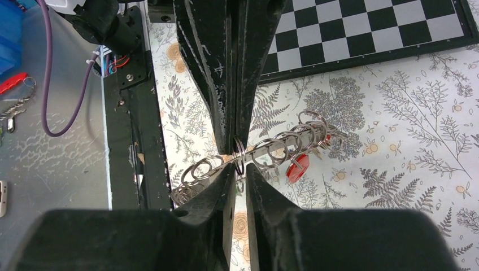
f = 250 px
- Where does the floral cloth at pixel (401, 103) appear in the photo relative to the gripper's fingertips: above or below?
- above
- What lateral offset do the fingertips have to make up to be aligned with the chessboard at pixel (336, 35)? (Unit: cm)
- 14.8 cm to the right
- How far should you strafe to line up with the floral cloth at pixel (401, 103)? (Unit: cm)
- 22.9 cm to the right
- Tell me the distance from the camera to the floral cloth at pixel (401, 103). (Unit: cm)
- 34.5 cm
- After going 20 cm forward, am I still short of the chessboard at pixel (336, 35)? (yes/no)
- yes
